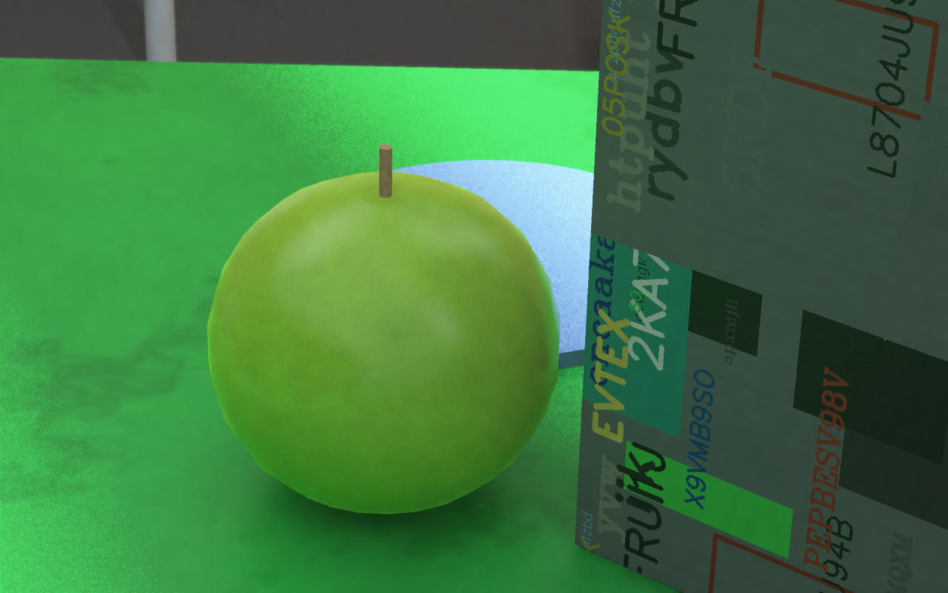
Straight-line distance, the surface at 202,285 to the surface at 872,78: 0.221 metres.
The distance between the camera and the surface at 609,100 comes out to 0.415 metres.
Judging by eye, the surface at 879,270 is 0.392 metres from the camera.
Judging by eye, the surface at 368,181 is 0.459 metres from the camera.
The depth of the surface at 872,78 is 0.379 metres.
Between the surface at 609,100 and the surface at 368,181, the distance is 0.064 metres.
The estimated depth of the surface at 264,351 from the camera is 0.440 metres.
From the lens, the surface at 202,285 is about 0.556 metres away.
